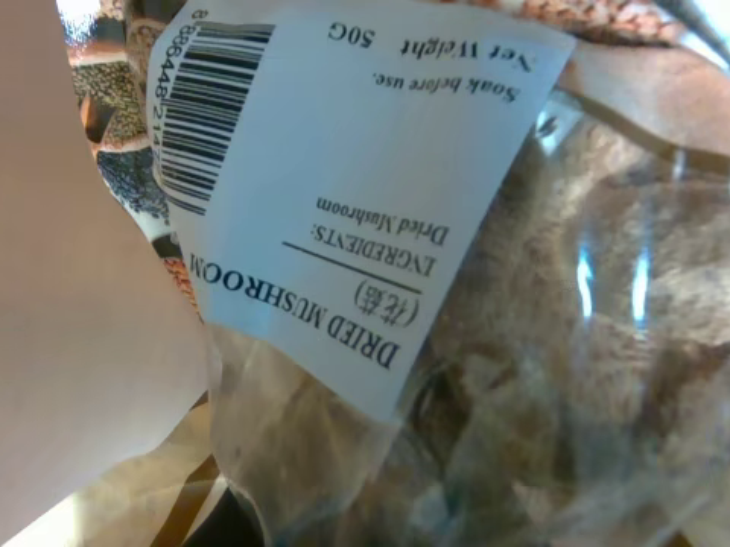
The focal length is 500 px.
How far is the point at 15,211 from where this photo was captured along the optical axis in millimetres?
312

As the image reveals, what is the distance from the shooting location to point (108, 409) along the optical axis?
307mm

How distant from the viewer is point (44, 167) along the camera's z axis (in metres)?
0.321

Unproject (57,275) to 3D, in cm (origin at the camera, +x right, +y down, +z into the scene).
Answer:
(-20.7, 0.1, 31.2)

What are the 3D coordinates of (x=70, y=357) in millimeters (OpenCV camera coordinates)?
(-193, 55, 306)

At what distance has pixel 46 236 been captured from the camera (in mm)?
314

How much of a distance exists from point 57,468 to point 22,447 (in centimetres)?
2.6

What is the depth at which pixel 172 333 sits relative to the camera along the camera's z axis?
326 mm

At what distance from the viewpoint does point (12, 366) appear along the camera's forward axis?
0.296m

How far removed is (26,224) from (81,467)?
165mm

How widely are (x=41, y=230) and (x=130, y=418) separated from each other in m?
0.141

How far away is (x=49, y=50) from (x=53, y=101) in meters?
0.039

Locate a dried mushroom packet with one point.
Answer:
(438, 304)

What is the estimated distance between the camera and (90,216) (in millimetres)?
324

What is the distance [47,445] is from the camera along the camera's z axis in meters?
0.294
